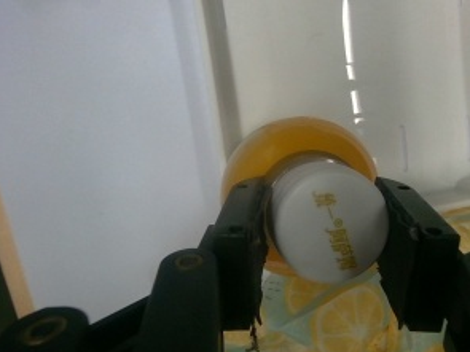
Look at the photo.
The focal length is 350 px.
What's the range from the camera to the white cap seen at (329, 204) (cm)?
I'd estimate 8.9 centimeters.
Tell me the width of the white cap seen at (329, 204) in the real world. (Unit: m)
Close to 0.030 meters.
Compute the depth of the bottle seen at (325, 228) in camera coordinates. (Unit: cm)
About 8.9 centimeters from the camera.
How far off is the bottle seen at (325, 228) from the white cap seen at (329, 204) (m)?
Approximately 0.006 meters.
